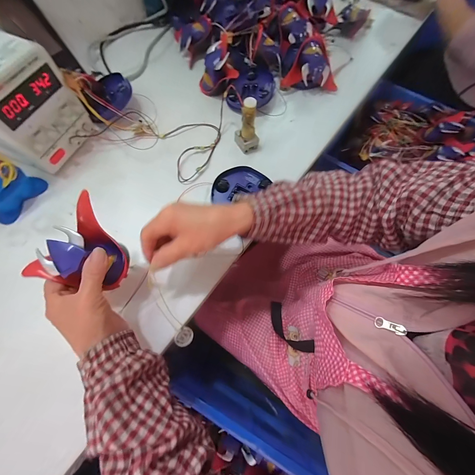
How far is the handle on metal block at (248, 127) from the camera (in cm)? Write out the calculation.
Edge pixels: (244, 98), (247, 152)
True size ≈ 10.0 cm
Size in the image = sqrt((247 - 244)^2 + (152 - 98)^2) = 54 px
Focal length ≈ 230 px
Depth = focal length * true size / size in the image = 230 * 10.0 / 54 = 42.6 cm
